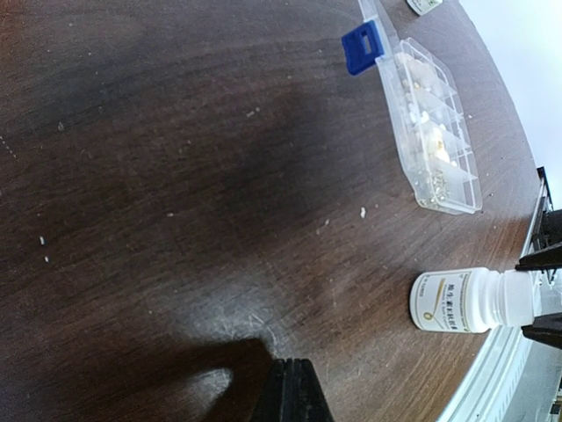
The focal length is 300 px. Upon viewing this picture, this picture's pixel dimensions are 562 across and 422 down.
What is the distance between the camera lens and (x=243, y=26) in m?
0.123

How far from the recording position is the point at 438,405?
0.505 ft

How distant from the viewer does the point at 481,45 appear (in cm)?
42.4

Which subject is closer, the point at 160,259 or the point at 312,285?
the point at 160,259

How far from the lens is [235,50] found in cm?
11.8

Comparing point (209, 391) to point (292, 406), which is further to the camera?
point (209, 391)

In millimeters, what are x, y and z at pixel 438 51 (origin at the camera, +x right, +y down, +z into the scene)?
(162, -183, 257)

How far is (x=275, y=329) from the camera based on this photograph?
0.106 meters

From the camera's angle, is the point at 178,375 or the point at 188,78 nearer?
the point at 178,375

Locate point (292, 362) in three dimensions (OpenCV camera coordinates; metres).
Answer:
(0.001, 0.046, 0.088)

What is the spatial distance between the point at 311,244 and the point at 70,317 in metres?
0.093

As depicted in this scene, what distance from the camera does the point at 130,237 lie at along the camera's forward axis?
0.085 m

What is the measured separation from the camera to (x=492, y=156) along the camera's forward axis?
10.97 inches

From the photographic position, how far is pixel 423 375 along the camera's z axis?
14.9cm

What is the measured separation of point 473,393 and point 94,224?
27.7 centimetres

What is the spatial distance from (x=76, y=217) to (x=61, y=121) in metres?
0.034

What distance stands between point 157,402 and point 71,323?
1.47 inches
